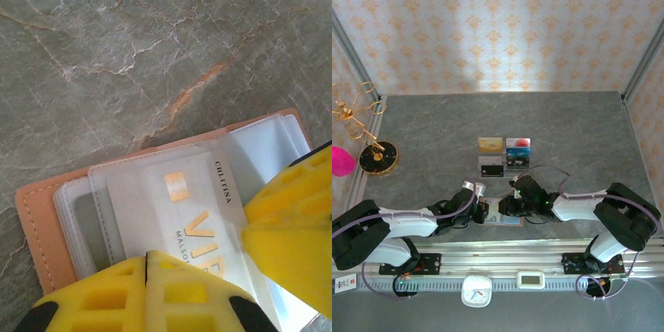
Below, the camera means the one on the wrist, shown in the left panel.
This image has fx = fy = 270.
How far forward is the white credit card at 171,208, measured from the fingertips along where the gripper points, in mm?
18
